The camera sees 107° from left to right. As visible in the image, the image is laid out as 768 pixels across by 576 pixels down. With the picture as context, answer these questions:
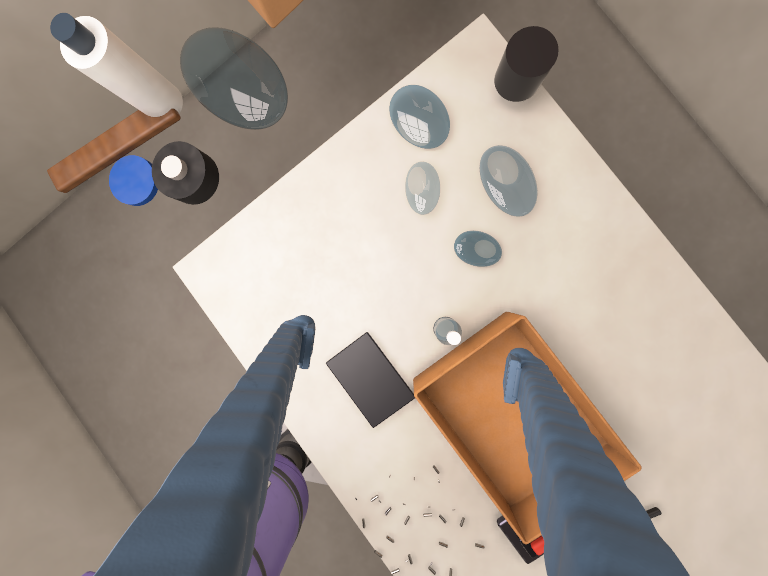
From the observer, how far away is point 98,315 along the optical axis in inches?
67.34

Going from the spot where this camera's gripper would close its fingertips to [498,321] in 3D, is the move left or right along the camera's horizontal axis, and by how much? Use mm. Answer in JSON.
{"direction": "right", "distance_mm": 288}

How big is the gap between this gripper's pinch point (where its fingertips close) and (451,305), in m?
0.566

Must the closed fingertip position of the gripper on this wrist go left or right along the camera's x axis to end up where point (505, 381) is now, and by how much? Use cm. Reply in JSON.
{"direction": "right", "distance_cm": 8.8}

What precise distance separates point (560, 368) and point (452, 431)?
0.336 meters

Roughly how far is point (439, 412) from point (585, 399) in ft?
1.196

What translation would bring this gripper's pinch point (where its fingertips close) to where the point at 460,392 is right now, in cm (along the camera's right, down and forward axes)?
(19.7, 23.3, 53.1)

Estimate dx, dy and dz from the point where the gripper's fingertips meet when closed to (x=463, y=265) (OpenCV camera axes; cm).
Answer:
(20.6, -13.2, 53.5)

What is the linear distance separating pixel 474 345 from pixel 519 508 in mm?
487

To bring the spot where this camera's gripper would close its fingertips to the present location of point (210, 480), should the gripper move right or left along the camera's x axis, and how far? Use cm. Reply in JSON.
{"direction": "left", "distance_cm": 6.6}

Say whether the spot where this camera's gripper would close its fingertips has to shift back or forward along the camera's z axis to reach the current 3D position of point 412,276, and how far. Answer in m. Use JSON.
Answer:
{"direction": "forward", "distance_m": 0.547}

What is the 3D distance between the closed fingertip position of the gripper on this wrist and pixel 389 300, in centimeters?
55.4

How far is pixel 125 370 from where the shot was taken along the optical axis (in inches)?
66.89

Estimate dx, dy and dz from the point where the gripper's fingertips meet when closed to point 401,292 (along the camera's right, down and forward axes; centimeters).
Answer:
(2.8, -5.4, 55.0)

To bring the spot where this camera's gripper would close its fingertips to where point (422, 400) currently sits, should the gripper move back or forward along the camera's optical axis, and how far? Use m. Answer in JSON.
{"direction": "forward", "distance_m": 0.444}

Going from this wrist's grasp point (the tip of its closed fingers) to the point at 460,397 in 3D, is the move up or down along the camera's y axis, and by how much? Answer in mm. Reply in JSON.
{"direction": "down", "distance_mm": 248}

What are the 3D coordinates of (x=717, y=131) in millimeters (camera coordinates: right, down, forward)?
(1616, -758, 1390)

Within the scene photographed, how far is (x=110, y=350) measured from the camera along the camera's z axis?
170.6 centimetres

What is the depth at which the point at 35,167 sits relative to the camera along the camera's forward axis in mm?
1484

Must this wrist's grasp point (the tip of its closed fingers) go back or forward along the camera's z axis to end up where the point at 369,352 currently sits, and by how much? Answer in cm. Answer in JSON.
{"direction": "forward", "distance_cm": 54.9}
